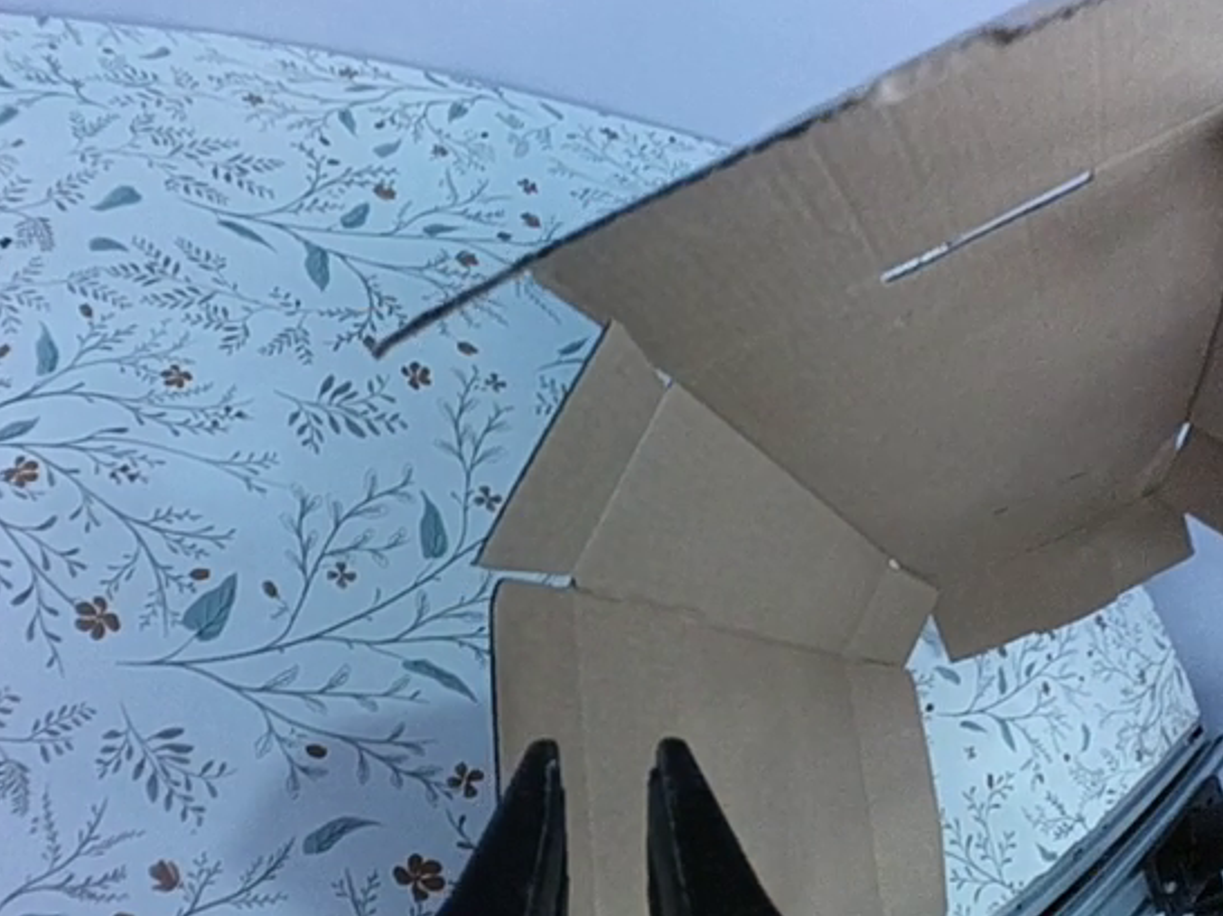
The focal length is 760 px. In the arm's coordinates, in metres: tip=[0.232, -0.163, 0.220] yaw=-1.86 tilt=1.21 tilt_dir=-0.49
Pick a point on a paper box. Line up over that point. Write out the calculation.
Paper box: pixel (975, 325)
Where the gripper would land: (343, 864)
Offset right in the picture ~ 0.109 m
Offset up in the picture ~ 0.123 m
Picture right, in the arm's axes = (cos(yaw), sin(yaw)) = (cos(-1.86), sin(-1.86)) = (-0.285, -0.958)
Picture up, in the arm's axes = (-sin(yaw), cos(yaw)) = (0.958, -0.285)
Move = offset right * picture right + offset up * picture up = 0.109 * (-0.285, -0.958) + 0.123 * (0.958, -0.285) = (0.087, -0.139) m
New position = tip + move = (0.232, -0.163) + (0.087, -0.139) = (0.319, -0.302) m
Length of the move = sqrt(0.087**2 + (-0.139)**2) = 0.164 m
Lined up to begin with (within 0.02 m)? 0.164 >= 0.02, so no
